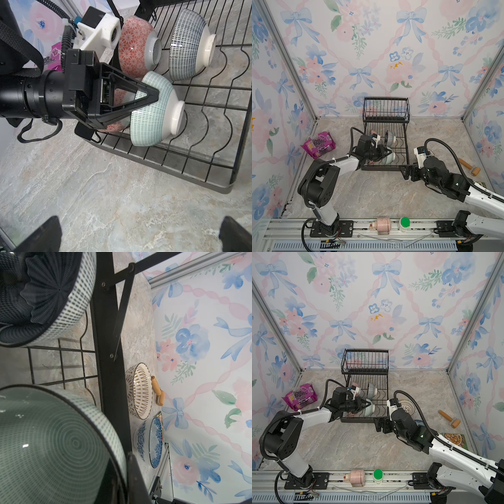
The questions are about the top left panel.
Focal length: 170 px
the dark blue bowl at (191, 44) span across: 3.0 inches
greater camera distance (the table at (120, 187), the dark blue bowl at (191, 44)): the table
